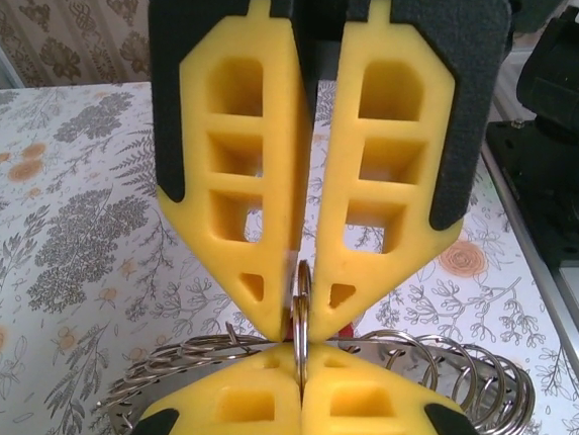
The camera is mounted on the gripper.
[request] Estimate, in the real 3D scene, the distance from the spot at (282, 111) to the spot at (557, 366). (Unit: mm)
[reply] Approximately 291 millimetres.
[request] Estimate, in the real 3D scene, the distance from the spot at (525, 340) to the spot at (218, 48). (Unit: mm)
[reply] Approximately 299 millimetres.
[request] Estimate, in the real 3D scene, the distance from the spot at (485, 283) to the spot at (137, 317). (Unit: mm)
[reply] Approximately 282 millimetres.
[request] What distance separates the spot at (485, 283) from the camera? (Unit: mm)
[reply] Approximately 312 millimetres.
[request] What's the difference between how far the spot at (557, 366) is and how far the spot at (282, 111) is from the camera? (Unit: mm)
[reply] Approximately 192 millimetres.
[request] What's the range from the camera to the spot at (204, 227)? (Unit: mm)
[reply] Approximately 77 millimetres.
